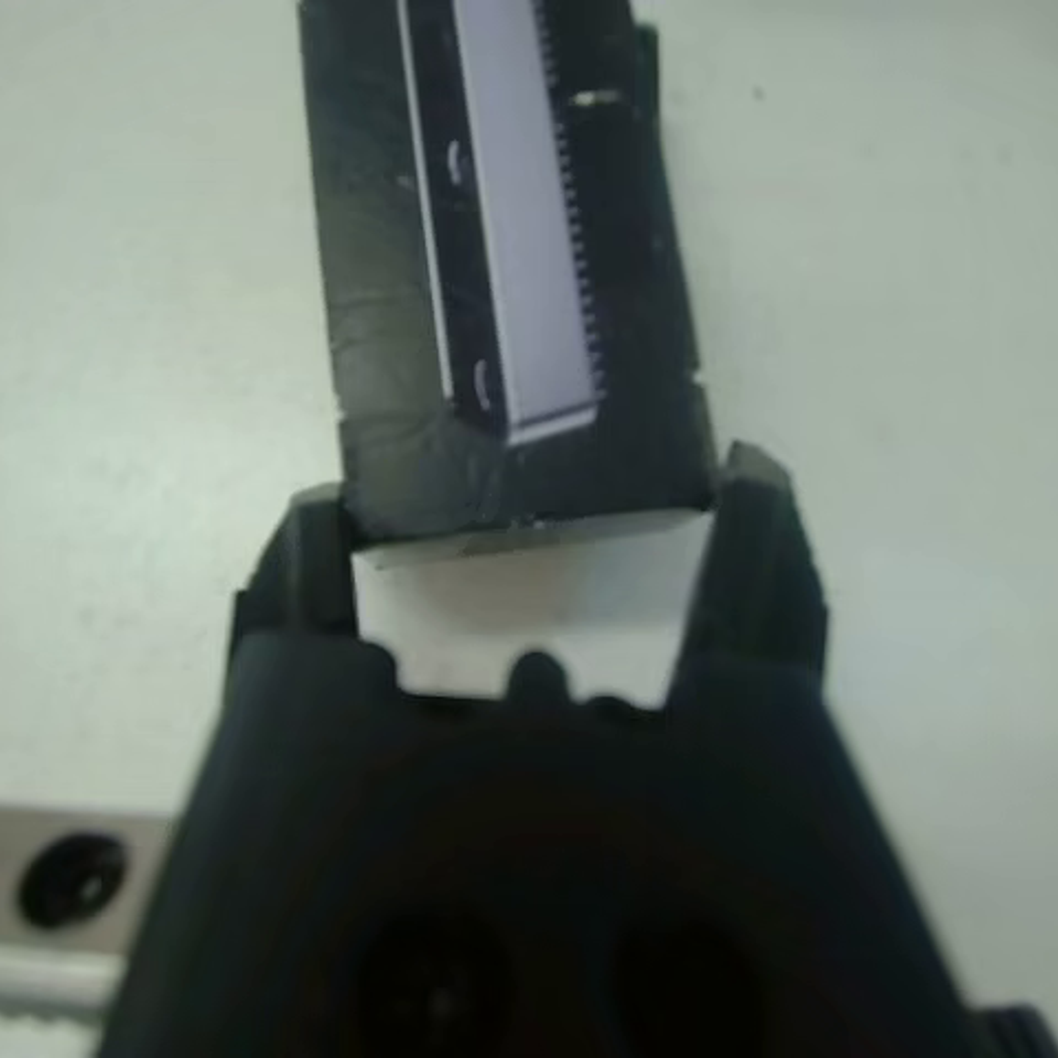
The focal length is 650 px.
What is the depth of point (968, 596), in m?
0.147
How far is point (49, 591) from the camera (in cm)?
14.0
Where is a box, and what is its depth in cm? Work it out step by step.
Pixel: (521, 402)
Edges: (326, 282), (677, 247)
Span in the image = sqrt((677 - 326)**2 + (282 - 247)**2) = 353 px
Physical span ~ 5.8 cm
Distance from the camera = focal length * physical span / span in the image = 650 * 5.8 / 353 = 10.7 cm
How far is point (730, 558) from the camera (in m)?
0.082
